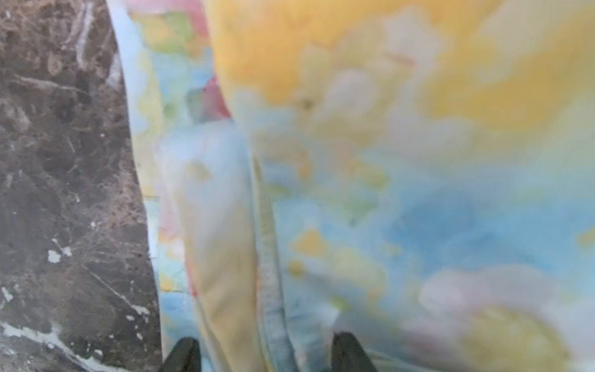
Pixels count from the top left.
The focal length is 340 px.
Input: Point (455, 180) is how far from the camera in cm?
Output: around 9.0 cm
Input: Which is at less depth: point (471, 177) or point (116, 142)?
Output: point (471, 177)
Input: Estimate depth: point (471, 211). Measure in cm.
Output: around 9.2 cm
